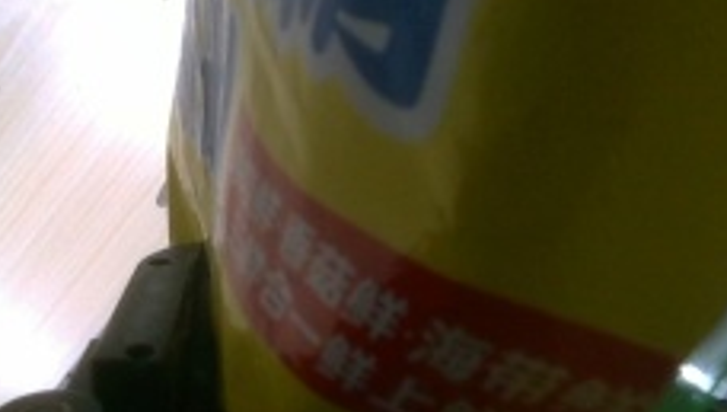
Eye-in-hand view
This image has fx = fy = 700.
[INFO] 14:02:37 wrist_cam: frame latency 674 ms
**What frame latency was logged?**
674 ms

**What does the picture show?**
A blurry close-up of a yellow package with a red band of Chinese text and blue lettering, next to a dark gripper part over a pale wood-grain surface.

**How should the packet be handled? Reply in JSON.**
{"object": "yellow packet", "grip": "gentle, even pressure on the sides", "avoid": "squeezing hard or puncturing the packaging"}

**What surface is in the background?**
A pale, wood-grain surface

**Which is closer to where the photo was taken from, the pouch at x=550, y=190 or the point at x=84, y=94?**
The pouch at x=550, y=190 is nearer the lens.

